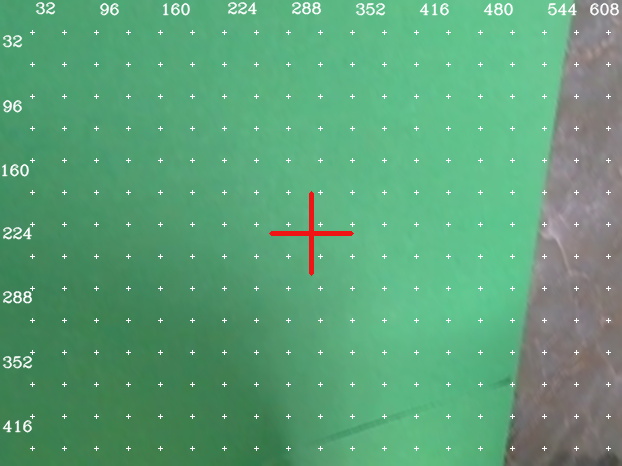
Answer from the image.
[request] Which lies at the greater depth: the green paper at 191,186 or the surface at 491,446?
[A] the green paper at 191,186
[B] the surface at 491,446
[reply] B
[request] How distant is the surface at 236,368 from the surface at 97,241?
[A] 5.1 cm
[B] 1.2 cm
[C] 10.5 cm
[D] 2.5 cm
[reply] D
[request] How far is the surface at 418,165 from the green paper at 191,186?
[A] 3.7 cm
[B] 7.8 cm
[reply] A
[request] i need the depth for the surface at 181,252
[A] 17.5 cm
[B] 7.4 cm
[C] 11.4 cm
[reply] B
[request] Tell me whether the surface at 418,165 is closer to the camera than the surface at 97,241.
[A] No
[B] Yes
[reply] A
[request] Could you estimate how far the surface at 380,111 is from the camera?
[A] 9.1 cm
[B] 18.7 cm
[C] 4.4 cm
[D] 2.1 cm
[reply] A
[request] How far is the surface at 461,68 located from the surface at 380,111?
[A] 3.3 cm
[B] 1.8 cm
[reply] B
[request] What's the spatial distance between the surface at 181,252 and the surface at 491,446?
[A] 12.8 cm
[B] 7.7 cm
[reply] B
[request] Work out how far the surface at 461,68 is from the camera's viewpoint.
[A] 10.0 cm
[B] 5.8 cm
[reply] A
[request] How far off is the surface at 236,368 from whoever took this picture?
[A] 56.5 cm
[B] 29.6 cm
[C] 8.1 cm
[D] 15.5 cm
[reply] C
